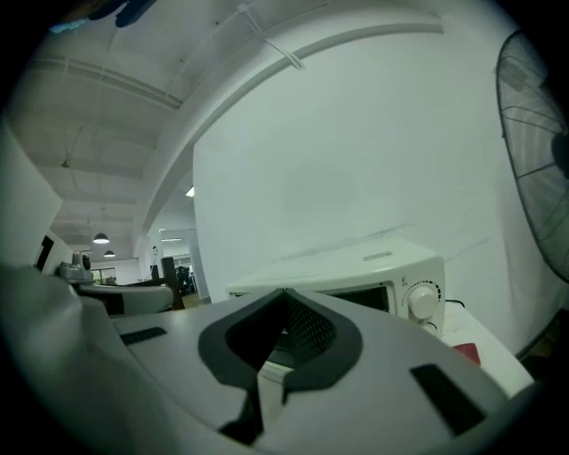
The picture puts the surface at x=283, y=116 at a depth of 53.9 cm.
From the viewpoint of this photo, the oven at pixel x=373, y=271 is 14.9 cm away.
The 3D distance between the surface at x=183, y=239 and the oven at pixel x=373, y=271 comes to 490.4 cm.
The direct distance between the surface at x=277, y=135 and the surface at x=285, y=163 works out to 15.9 cm.
From where the picture was taken, the surface at x=285, y=163 is about 52.4 cm away.
The actual distance between the surface at x=248, y=155 and the surface at x=166, y=275 is close to 181.2 cm.
